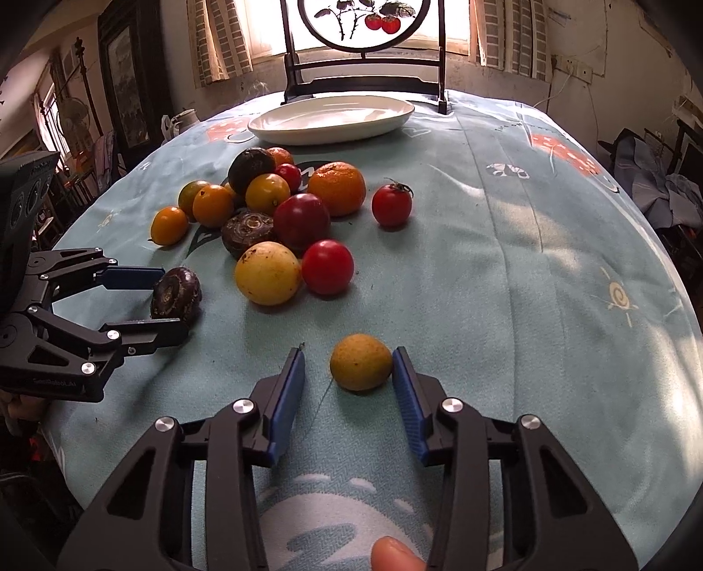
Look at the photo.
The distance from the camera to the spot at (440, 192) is 21.6 centimeters.
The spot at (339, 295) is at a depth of 15.5 centimeters.
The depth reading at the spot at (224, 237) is 17.6 centimeters.
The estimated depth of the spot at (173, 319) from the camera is 13.1 centimeters.
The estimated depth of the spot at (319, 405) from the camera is 11.3 centimeters.
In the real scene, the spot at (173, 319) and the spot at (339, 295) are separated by 9.9 centimeters, point to point.
